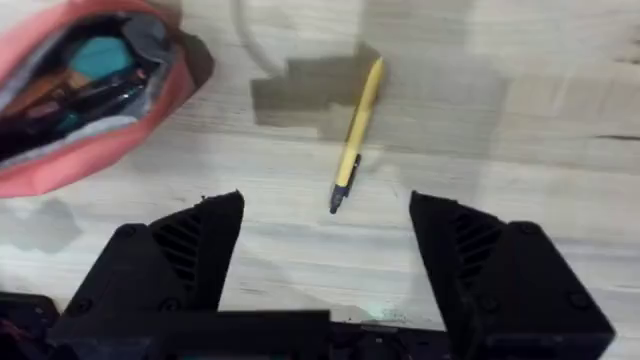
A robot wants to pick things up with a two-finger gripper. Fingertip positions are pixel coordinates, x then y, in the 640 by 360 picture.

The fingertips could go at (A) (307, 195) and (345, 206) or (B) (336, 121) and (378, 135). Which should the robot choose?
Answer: B

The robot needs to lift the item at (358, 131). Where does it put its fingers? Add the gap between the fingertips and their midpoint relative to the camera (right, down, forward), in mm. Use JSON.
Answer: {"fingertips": [[333, 139], [376, 148]], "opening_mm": 37, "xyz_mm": [25, -26, 306]}

